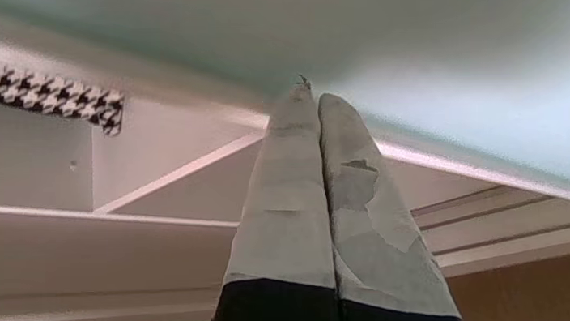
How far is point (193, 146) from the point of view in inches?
18.53

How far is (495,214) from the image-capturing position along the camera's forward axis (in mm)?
731

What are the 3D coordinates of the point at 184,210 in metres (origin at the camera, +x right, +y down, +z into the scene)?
(-0.130, 0.064, 0.670)

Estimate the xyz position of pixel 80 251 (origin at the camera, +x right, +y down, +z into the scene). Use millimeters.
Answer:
(-226, 101, 572)

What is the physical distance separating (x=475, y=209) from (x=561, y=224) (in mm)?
113

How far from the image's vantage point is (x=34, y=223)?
21.44 inches

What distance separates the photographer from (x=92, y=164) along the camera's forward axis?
23.05 inches

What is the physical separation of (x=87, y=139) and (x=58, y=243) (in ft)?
0.386

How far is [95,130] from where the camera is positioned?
0.587 metres

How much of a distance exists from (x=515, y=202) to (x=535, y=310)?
16.1cm

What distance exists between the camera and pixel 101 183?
22.56 inches

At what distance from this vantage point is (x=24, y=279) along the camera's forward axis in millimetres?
518

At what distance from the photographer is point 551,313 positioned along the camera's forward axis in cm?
73.4

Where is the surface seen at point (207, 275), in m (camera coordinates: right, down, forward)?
(-0.103, 0.152, 0.695)

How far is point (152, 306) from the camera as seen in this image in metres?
0.615
